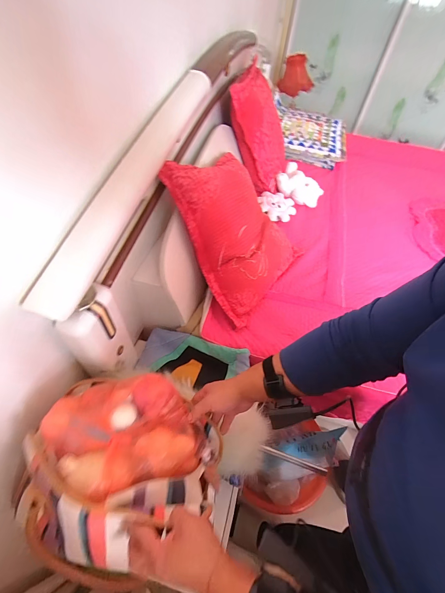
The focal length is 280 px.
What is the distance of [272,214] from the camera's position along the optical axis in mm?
1132

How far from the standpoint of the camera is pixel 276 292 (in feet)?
3.013

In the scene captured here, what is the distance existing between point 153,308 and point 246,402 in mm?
472

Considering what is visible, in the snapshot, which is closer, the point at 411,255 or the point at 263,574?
the point at 263,574

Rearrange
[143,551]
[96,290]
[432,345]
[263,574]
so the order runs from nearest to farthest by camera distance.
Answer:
1. [432,345]
2. [263,574]
3. [143,551]
4. [96,290]

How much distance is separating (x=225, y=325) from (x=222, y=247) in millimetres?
220

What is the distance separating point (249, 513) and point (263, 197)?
1186mm

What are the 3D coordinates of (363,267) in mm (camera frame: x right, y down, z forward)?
(556, -113, 1089)

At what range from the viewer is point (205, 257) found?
0.767m

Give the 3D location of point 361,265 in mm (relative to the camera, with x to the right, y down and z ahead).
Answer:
(551, -122, 1093)

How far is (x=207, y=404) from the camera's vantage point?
1.562 ft

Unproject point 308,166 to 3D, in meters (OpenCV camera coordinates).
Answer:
(0.483, -0.726, 1.539)

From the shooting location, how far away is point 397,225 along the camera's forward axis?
131.2cm

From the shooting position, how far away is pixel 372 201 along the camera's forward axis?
4.695 feet

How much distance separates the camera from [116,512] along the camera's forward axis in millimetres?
360

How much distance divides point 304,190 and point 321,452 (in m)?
1.058

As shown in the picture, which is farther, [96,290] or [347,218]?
[347,218]

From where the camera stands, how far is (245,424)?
0.613 metres

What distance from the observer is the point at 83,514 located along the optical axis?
13.94 inches

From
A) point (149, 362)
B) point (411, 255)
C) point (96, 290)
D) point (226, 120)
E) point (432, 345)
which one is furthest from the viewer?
point (411, 255)

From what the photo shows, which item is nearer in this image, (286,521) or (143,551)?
(143,551)

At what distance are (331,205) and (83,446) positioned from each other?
135.0 centimetres

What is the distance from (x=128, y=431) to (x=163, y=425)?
0.204 ft
